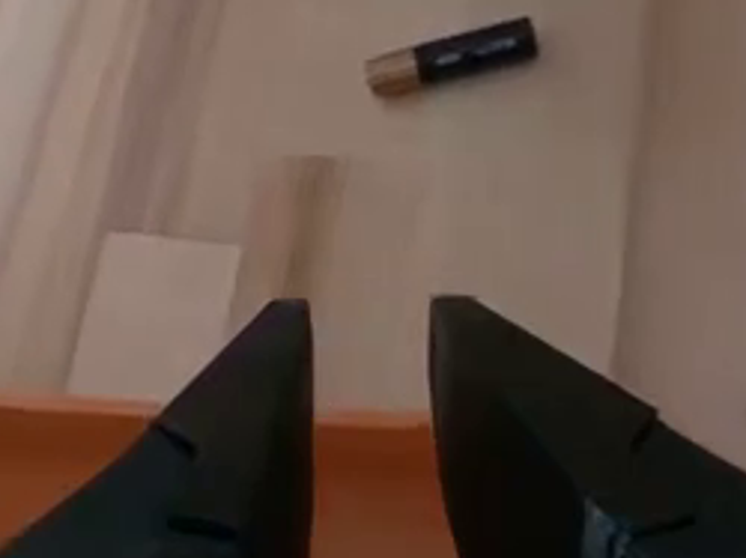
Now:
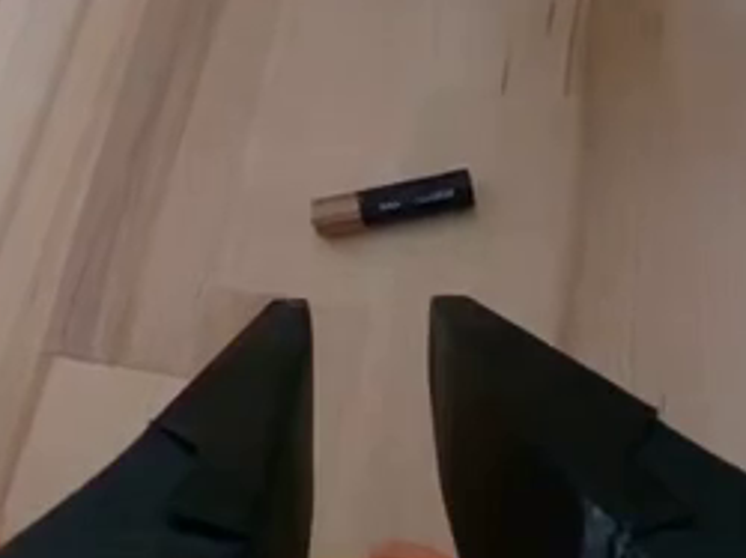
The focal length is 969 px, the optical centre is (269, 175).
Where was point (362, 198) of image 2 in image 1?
[419, 54]
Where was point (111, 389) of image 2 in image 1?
[166, 259]
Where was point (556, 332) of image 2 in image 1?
[624, 181]
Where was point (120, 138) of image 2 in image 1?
[165, 7]
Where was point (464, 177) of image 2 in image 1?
[525, 26]
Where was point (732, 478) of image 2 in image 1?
on the gripper
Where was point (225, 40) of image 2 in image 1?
out of view
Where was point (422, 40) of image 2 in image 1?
out of view
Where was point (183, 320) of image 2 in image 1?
[239, 187]
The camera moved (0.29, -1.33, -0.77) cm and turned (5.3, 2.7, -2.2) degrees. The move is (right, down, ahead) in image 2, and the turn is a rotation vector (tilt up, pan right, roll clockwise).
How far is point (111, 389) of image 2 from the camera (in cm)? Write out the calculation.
Same point in image 1: (166, 259)
Lens distortion: small
With the camera's turn undone = (166, 259) rotated by (-5.3, -2.7, 2.2) degrees = (113, 346)
Disparity in y = 346 − 389 = -43 px
Pixels from centre = 346 − 175 = 171 px
Depth = (focal length × move down − pixels from centre × move ahead) ÷ disparity = (969 × (-1.33) − 171 × (-0.77)) ÷ (-43) = (-1288.77 − (-131.67)) ÷ (-43) = -1157.1 ÷ (-43) = 26.9 cm
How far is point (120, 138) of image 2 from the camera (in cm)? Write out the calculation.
Same point in image 1: (165, 7)
Lens distortion: small
With the camera's turn undone = (165, 7) rotated by (-5.3, -2.7, 2.2) degrees = (125, 93)
Disparity in y = 93 − 138 = -45 px
Pixels from centre = 93 − 175 = -82 px
Depth = (focal length × move down − pixels from centre × move ahead) ÷ disparity = (969 × (-1.33) − (-82) × (-0.77)) ÷ (-45) = (-1288.77 − 63.14) ÷ (-45) = -1351.91 ÷ (-45) = 30.0 cm
